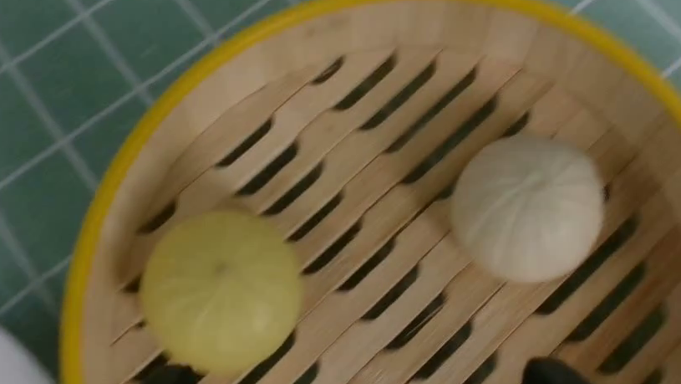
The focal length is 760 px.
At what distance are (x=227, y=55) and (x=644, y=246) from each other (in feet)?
0.569

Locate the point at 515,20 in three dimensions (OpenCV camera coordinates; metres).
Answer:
(0.067, -0.065, 0.295)

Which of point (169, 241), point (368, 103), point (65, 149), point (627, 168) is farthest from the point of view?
point (65, 149)

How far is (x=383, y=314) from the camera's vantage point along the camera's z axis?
288 millimetres

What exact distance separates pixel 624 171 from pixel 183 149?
174 millimetres

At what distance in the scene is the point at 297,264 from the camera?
27.8 centimetres

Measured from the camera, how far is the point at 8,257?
0.327 m

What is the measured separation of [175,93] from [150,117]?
13 mm

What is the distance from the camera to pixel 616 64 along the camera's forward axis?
0.281 m

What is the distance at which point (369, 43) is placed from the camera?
32.2 centimetres

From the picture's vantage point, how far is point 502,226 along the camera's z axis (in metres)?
0.271

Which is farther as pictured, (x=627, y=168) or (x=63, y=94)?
(x=63, y=94)

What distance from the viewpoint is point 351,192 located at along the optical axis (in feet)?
1.006

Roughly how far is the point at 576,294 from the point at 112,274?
0.174m

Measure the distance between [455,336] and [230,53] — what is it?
0.137m

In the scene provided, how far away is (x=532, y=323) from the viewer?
0.935ft

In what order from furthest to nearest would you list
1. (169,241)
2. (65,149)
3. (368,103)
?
1. (65,149)
2. (368,103)
3. (169,241)

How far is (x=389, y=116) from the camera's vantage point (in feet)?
1.040

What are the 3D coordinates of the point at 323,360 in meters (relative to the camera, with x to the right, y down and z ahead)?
(-0.006, 0.063, 0.281)

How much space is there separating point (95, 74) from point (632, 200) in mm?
244

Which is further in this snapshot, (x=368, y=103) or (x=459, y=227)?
(x=368, y=103)

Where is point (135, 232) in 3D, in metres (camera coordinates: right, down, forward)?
(-0.079, 0.016, 0.291)
